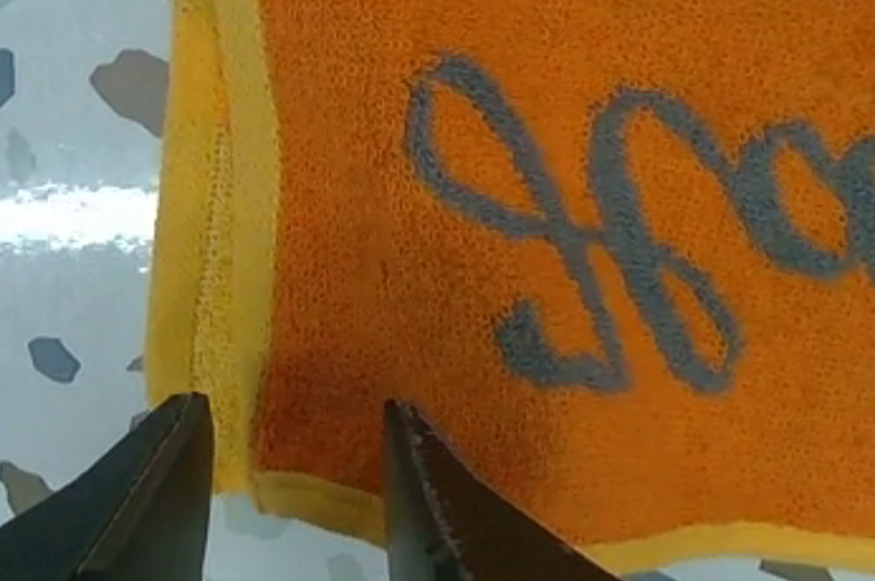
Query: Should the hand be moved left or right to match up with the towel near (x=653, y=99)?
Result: right
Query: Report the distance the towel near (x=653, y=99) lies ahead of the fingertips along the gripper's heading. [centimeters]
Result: 4.0
